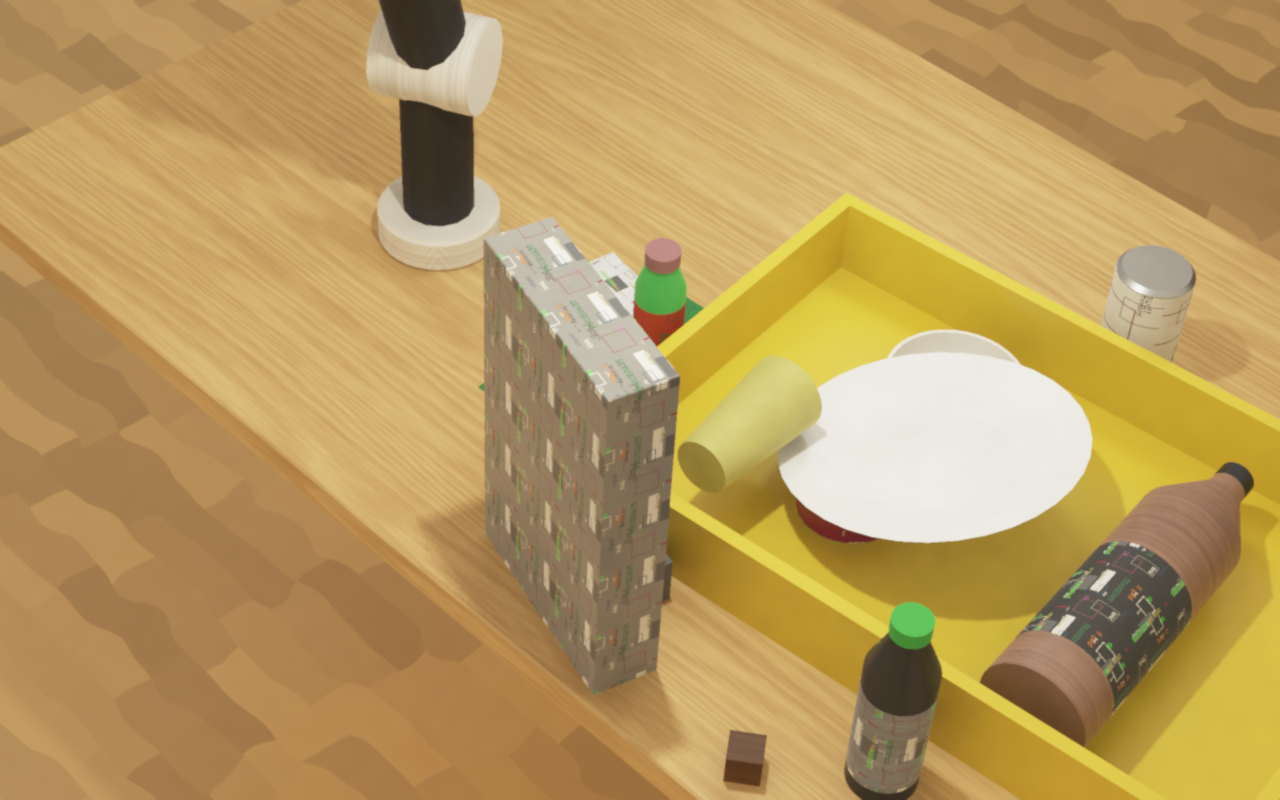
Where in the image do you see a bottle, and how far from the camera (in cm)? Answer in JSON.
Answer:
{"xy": [1124, 605], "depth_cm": 161.2}

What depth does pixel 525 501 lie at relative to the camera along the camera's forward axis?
5.377 ft

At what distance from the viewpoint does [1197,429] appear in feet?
5.990

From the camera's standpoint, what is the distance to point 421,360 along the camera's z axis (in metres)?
1.892

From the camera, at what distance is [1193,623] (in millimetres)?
1716

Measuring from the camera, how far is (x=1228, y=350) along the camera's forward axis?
1947 millimetres

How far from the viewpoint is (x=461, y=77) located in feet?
6.006

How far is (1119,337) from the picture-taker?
1.841 meters

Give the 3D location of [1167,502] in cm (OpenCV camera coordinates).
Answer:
(40.3, 7.8, 169.0)

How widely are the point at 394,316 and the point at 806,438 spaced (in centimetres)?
39.2

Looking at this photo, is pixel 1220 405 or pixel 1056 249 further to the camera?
pixel 1056 249

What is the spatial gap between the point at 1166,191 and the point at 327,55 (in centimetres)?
139.7

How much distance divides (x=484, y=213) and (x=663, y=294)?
0.238 metres

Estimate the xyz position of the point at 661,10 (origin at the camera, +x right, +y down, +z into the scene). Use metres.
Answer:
(0.022, -0.401, 2.280)

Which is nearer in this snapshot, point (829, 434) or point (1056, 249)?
point (829, 434)

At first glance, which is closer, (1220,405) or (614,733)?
(614,733)

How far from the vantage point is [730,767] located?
1.580m

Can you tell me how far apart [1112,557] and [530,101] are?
2.619 ft
